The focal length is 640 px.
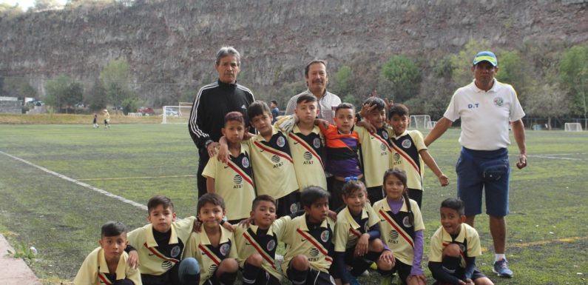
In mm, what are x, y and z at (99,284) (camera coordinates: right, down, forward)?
(-1268, 926, 4188)

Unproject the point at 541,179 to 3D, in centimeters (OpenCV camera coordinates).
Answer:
(458, 69, 1191)

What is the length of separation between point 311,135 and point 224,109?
2.53ft

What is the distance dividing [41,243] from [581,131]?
141 feet

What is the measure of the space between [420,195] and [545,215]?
3249mm

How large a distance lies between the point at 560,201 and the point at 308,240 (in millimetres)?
5698

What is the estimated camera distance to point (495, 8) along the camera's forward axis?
74750 mm

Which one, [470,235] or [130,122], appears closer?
[470,235]

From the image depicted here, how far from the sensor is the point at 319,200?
4742 millimetres

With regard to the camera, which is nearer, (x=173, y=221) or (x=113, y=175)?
(x=173, y=221)

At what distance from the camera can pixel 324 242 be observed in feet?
15.8

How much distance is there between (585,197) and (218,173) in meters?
6.73

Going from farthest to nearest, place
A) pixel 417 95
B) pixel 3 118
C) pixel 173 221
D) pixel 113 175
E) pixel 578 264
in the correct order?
pixel 417 95 > pixel 3 118 > pixel 113 175 > pixel 578 264 > pixel 173 221

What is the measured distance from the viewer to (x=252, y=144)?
5191 millimetres

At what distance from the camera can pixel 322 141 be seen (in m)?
5.33

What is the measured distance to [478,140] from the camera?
5434 mm

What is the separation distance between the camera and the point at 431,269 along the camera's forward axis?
4.81 meters

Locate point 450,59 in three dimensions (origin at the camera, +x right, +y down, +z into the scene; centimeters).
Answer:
(1680, -892, 6912)

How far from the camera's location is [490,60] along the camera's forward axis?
528 centimetres

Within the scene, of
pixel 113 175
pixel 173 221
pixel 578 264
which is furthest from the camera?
pixel 113 175

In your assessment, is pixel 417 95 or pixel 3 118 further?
pixel 417 95

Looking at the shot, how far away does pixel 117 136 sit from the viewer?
30.8 m

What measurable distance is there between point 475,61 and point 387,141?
3.28ft
